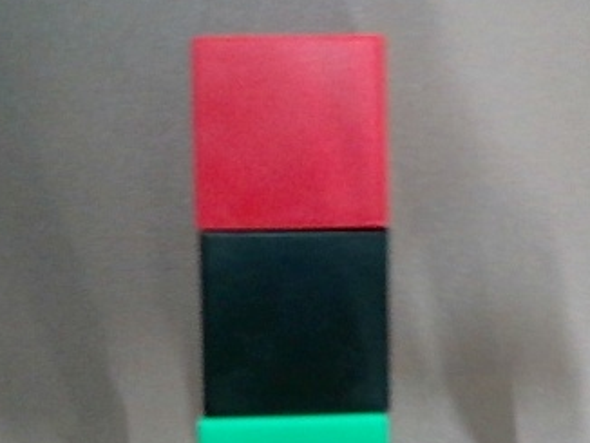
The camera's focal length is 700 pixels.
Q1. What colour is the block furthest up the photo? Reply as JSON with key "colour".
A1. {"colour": "red"}

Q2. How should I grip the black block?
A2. Gently, by its left and right sides

Q3. what is distance between the black cube at pixel (x=295, y=322) and pixel (x=384, y=254)
[cm] Tell me briefly.
A3. Around 2.0 cm.

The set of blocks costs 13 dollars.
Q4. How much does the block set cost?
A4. The block set costs 13 dollars.

Q5. What is the distance between the camera and the black cube at pixel (x=295, y=322) (cm)? Tell me briefly.
A5. The depth is 12.4 cm.

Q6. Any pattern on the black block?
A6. No, it's plain

